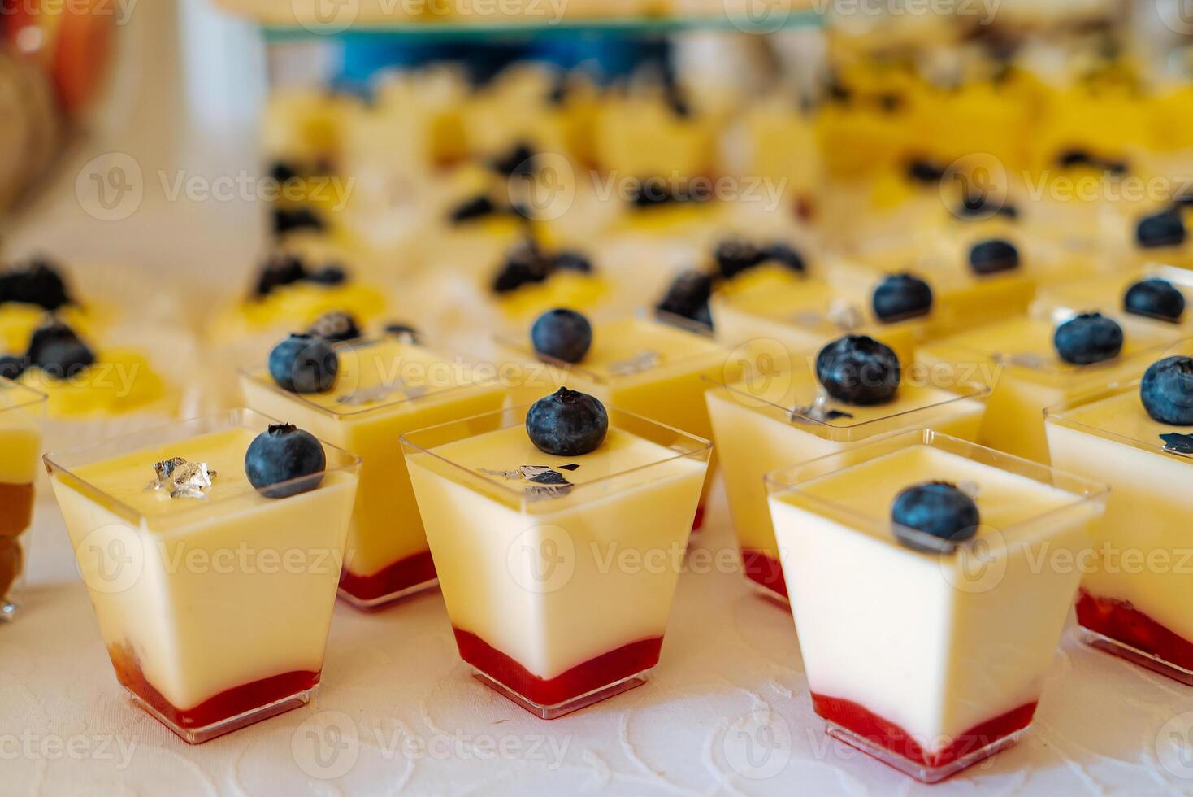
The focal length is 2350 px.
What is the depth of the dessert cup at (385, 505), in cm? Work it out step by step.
Endpoints: (241, 392), (508, 392)
Actual span ~ 5.9 cm
Apparent span = 508 - 241 = 267 px
Depth = focal length * actual span / apparent span = 2350 * 5.9 / 267 = 51.9 cm
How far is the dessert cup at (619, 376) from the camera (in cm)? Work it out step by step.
Endpoints: (496, 336), (707, 411)
Actual span ~ 5.2 cm
Apparent span = sqrt((707 - 496)**2 + (411 - 336)**2) = 224 px
Depth = focal length * actual span / apparent span = 2350 * 5.2 / 224 = 54.6 cm
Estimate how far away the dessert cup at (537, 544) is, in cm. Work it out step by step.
Endpoints: (524, 412), (526, 709)
Actual span ~ 6.0 cm
Apparent span = sqrt((526 - 524)**2 + (709 - 412)**2) = 297 px
Depth = focal length * actual span / apparent span = 2350 * 6.0 / 297 = 47.5 cm
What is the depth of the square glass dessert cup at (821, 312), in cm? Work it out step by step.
Endpoints: (710, 304), (933, 321)
Actual span ~ 5.8 cm
Apparent span = sqrt((933 - 710)**2 + (321 - 304)**2) = 224 px
Depth = focal length * actual span / apparent span = 2350 * 5.8 / 224 = 60.8 cm
